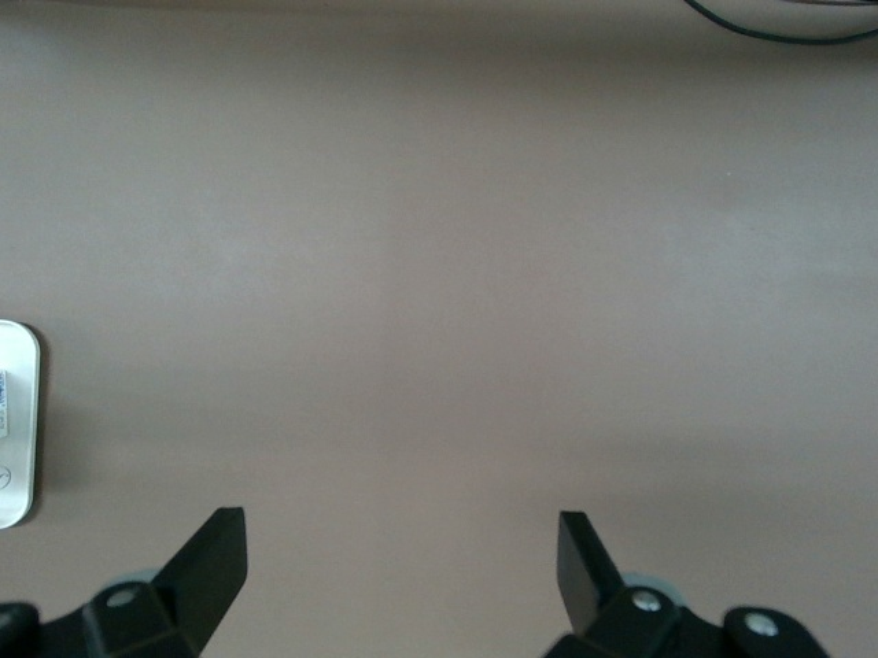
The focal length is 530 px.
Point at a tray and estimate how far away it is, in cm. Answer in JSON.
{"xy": [13, 424], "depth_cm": 55.5}
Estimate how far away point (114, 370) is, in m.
0.56
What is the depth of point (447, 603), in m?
0.57
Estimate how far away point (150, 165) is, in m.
0.56
